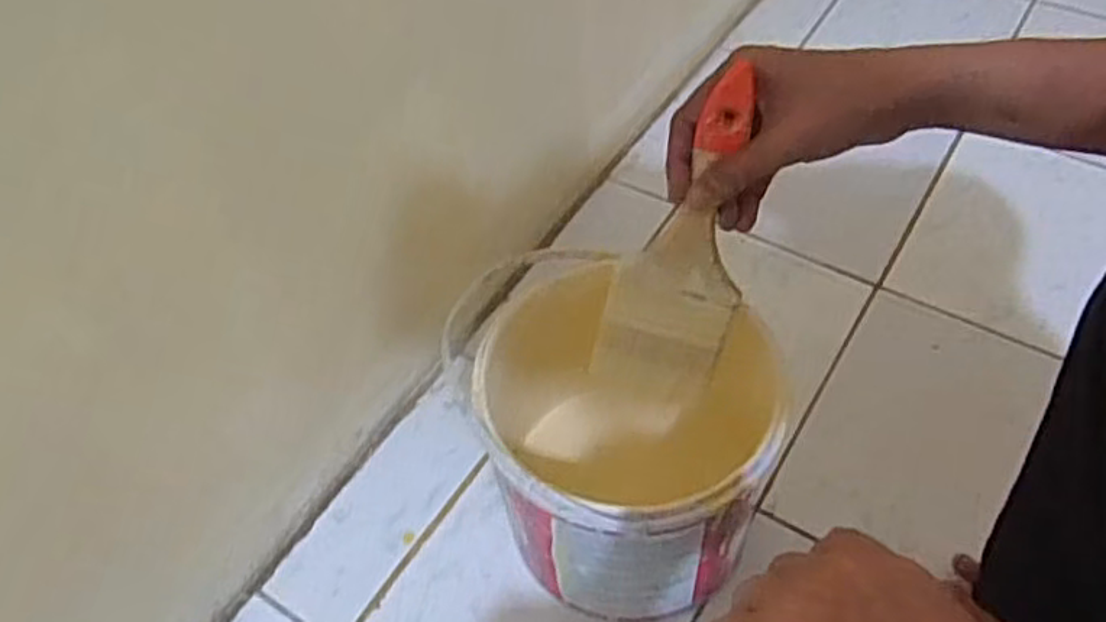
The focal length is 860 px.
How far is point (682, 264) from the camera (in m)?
0.472
